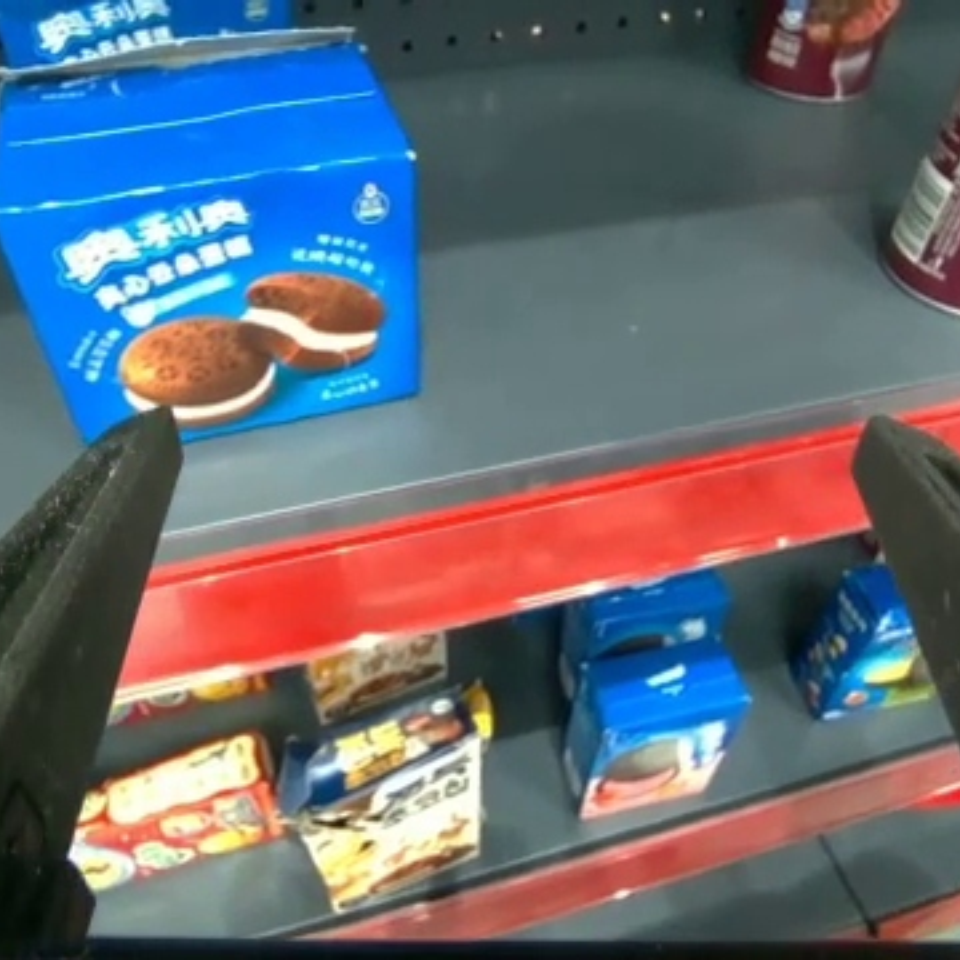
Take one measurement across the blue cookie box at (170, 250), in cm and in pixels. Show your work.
Real size ≈ 10.8 cm
Edges: (11, 266), (414, 226)
Apparent size = √((414 - 11)² + (266 - 226)²) = 405 px
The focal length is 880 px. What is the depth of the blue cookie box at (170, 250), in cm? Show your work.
Depth = focal length × real size / apparent size = 880 × 10.8 / 405 = 23.5 cm
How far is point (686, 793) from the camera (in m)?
0.615
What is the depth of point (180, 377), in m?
0.265
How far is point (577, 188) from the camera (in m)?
0.389
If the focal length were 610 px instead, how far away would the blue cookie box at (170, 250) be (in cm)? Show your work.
Depth = focal length × real size / apparent size = 610 × 10.8 / 405 = 16.3 cm
